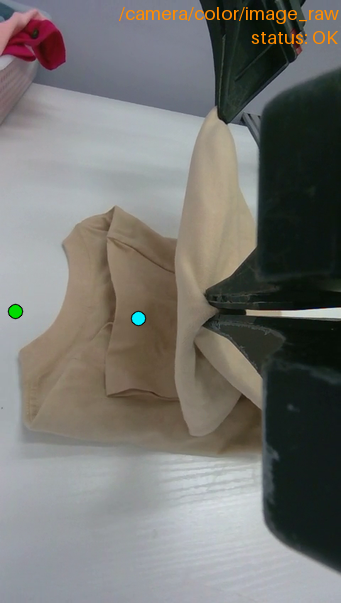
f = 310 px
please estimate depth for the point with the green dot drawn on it roughly 12.0 inches
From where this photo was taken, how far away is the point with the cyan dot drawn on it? roughly 12.4 inches
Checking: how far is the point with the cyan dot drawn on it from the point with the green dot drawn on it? roughly 4.9 inches
